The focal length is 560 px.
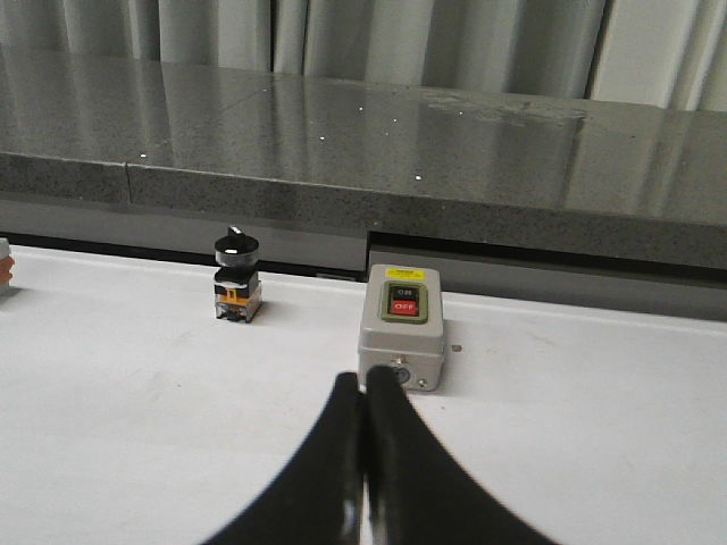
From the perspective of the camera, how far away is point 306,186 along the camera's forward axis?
1.619 ft

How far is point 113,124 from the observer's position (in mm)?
627

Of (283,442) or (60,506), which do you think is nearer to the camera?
(60,506)

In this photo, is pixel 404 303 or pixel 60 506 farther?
pixel 404 303

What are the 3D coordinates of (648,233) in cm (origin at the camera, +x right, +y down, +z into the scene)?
(24.2, -2.2, 47.4)

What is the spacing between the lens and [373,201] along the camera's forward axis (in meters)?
0.492

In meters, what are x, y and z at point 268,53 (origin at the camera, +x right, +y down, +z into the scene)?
(-0.170, -0.382, 1.046)

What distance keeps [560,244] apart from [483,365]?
0.135 metres

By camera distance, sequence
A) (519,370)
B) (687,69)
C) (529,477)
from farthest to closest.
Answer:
1. (687,69)
2. (519,370)
3. (529,477)

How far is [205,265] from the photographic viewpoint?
1.814 feet

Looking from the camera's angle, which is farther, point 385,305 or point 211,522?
point 385,305

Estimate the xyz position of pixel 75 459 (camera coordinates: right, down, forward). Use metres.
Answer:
(-0.163, 0.115, 0.324)

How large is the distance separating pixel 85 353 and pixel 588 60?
0.949 m

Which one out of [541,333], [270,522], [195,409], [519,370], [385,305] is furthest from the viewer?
[541,333]

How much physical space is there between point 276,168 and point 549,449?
1.089 ft

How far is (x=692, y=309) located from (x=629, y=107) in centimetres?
58.8

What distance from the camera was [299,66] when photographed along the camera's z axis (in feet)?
3.427

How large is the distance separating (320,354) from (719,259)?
0.345m

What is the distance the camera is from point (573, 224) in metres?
0.478

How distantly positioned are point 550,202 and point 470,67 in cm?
65.3

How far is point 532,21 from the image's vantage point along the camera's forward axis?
3.236 feet

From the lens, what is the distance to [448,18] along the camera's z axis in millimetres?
1020

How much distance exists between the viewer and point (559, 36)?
3.289 feet
